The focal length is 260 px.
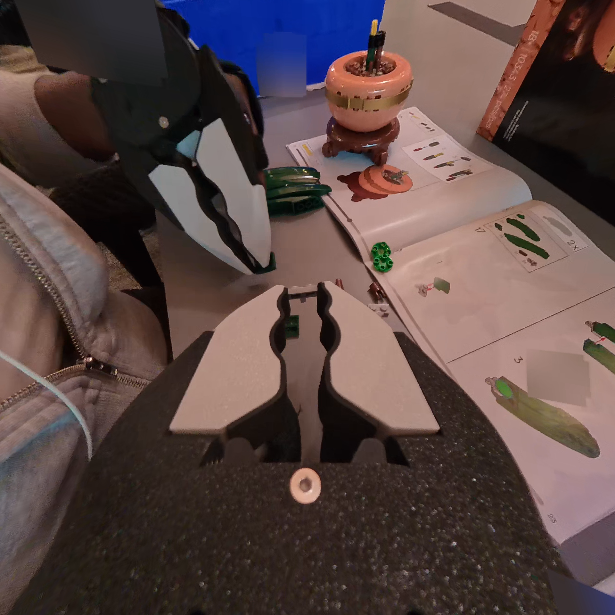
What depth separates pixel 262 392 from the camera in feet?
0.235

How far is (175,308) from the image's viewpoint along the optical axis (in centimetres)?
21.3

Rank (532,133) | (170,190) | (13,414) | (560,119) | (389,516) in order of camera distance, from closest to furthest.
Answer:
(389,516) < (13,414) < (170,190) < (560,119) < (532,133)

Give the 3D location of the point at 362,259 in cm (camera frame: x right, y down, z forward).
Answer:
(4.7, -4.1, 22.2)

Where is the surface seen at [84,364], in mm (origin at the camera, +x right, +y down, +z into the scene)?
(-147, 38, 170)

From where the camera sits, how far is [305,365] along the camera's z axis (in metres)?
0.183

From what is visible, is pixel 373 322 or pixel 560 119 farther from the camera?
pixel 560 119

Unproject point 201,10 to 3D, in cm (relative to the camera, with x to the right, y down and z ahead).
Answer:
(-11.5, -32.3, 28.0)

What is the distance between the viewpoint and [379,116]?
0.243 meters

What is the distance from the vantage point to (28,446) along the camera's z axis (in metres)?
0.132

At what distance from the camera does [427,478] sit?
1.99 inches

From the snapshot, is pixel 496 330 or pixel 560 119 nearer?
pixel 496 330

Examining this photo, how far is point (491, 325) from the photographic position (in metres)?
0.187

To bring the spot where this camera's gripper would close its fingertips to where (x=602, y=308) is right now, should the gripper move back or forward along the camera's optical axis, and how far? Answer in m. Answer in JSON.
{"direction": "forward", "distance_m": 0.044}

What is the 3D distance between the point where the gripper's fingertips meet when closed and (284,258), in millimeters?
96

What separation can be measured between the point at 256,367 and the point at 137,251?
1.520 ft

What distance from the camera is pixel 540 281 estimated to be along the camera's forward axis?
7.92 inches

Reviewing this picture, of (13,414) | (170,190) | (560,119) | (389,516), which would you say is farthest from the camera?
(560,119)

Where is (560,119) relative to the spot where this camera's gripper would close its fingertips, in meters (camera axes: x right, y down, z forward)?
(0.223, -0.155, 0.084)

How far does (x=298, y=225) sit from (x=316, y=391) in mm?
156

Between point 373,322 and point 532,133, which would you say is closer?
point 373,322

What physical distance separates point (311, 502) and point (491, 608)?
0.028 m

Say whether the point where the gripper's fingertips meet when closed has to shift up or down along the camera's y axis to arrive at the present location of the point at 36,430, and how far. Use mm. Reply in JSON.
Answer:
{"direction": "down", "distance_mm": 73}

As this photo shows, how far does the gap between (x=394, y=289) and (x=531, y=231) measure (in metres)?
0.134

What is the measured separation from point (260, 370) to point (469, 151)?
0.341m

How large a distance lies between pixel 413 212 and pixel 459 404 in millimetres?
211

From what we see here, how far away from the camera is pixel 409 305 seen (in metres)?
0.199
